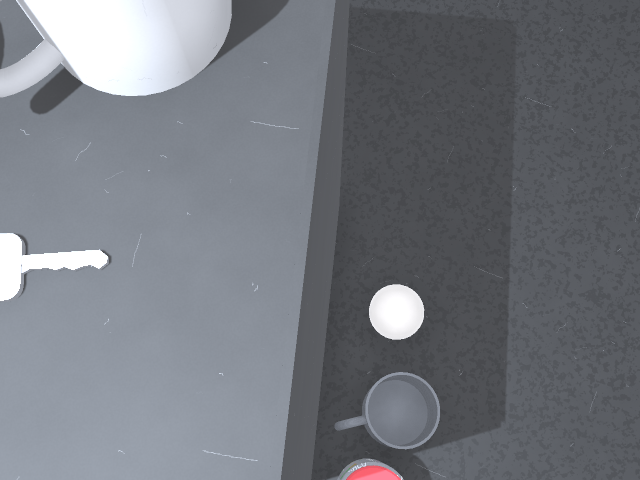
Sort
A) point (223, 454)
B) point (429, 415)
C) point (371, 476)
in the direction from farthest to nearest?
point (429, 415) → point (371, 476) → point (223, 454)

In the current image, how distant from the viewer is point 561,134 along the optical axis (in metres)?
0.94

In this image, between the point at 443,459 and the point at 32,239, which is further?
the point at 443,459

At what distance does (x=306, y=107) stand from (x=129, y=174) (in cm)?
7.5

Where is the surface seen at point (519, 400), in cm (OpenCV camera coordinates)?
(24.9, 20.1, 84.7)

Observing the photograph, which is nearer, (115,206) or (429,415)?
(115,206)

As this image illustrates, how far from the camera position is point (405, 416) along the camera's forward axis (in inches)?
33.03

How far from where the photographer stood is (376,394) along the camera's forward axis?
847 mm

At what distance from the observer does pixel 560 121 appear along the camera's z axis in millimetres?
951

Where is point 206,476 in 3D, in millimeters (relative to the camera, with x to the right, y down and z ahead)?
(-40, 82, 236)

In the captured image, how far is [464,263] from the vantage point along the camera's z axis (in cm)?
89.6

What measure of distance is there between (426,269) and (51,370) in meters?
0.69

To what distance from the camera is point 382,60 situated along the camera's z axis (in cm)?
98.0

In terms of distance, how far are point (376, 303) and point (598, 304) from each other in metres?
0.30

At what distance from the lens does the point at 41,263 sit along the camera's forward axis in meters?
0.26

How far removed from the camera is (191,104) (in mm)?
275

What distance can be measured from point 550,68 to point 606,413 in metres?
0.48
